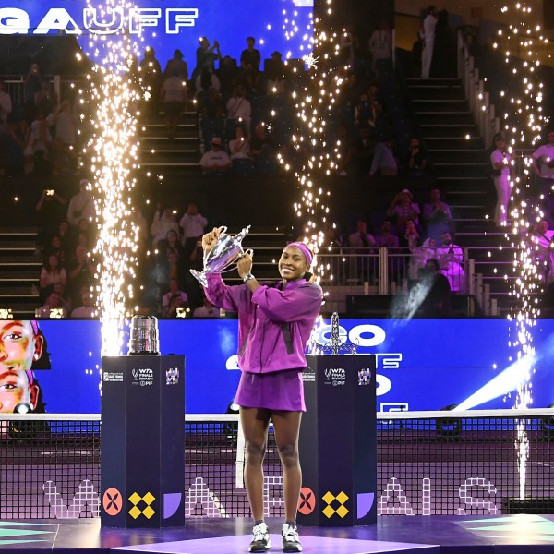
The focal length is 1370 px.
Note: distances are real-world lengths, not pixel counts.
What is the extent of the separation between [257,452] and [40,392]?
8391 mm

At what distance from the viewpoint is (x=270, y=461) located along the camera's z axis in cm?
1342

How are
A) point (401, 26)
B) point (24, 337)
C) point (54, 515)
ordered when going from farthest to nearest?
1. point (401, 26)
2. point (24, 337)
3. point (54, 515)

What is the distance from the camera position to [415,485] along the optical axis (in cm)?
1228

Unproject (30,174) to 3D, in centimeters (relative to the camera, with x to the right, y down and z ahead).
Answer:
(-382, -158, 2119)

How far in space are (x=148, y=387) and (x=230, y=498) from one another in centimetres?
307

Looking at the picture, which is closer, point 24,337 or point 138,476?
point 138,476

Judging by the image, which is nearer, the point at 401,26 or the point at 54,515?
the point at 54,515

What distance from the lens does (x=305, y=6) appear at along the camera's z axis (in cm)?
2367

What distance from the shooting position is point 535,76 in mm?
24719

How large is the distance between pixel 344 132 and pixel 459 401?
628cm

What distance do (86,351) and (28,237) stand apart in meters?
4.70

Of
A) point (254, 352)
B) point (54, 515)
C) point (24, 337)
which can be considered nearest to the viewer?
point (254, 352)

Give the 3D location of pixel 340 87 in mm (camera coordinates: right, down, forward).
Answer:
(1035, -3105, 22422)

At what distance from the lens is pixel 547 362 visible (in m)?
16.7

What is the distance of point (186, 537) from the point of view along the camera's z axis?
851 cm

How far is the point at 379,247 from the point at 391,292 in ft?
2.04

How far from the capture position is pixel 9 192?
829 inches

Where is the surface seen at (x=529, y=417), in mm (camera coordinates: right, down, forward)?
(2020, 1127, 10961)

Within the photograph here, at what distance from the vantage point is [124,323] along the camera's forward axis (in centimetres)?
1634

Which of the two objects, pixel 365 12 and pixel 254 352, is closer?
pixel 254 352

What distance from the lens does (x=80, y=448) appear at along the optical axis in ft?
39.0

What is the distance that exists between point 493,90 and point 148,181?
257 inches
